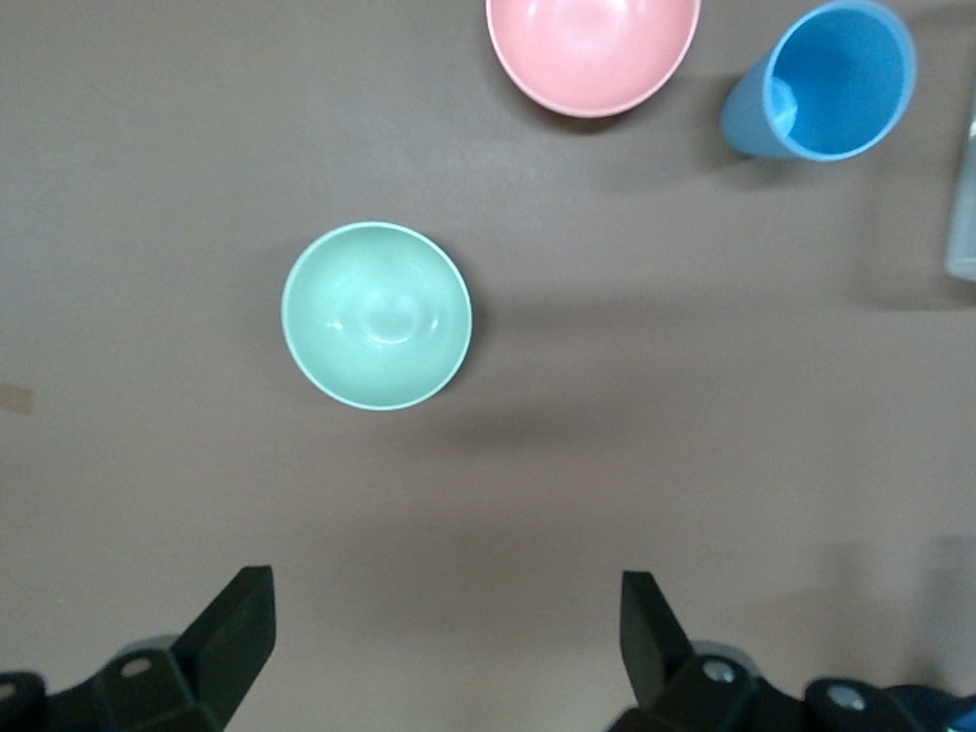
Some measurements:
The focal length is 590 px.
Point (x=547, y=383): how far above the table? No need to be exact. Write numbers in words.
Zero centimetres
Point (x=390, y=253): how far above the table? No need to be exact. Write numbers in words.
Three centimetres
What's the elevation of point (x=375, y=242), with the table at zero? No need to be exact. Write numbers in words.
Four centimetres
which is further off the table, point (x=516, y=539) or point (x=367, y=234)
Point (x=367, y=234)
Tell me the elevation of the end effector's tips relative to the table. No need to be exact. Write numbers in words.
Thirty-two centimetres
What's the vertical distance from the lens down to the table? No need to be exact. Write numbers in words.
Forty-seven centimetres
